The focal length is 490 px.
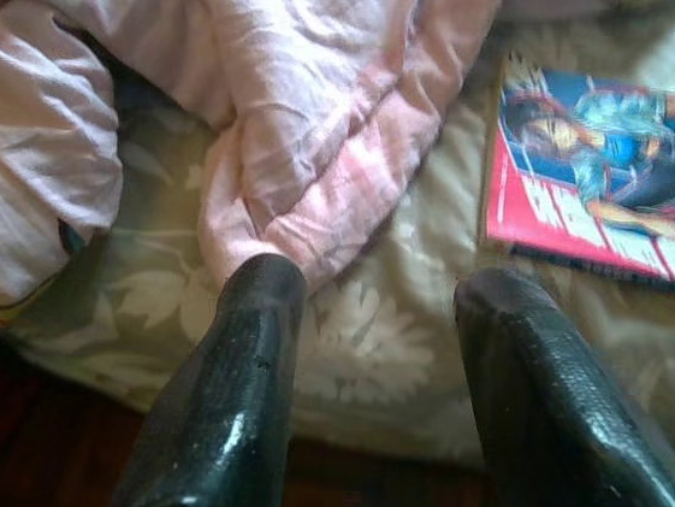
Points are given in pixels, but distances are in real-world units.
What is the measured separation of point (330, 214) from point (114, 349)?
17.2 centimetres

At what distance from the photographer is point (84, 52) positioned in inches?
9.22

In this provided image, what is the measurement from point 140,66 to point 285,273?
0.224 m

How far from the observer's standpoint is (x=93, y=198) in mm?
241

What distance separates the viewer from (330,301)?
0.920 ft

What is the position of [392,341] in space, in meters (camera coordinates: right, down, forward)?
(0.032, 0.051, 0.283)

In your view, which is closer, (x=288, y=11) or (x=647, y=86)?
(x=288, y=11)

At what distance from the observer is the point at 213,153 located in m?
0.269

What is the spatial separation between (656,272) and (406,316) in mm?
144

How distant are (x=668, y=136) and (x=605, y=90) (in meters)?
0.051

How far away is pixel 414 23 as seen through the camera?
308mm

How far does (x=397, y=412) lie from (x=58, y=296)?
0.222 meters

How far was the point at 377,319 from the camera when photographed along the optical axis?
0.282m

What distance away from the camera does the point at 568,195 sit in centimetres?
29.2

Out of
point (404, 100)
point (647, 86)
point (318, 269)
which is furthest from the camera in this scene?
point (647, 86)

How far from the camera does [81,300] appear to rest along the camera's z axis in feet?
0.932

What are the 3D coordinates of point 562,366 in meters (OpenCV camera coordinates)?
(0.028, 0.014, 0.061)

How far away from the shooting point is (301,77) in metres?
0.260

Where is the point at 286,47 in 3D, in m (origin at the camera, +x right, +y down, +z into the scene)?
(-0.026, -0.107, 0.255)

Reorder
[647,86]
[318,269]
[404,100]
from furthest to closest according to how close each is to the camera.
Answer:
[647,86], [404,100], [318,269]

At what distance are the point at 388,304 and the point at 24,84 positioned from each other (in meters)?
0.205

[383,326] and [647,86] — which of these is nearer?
[383,326]
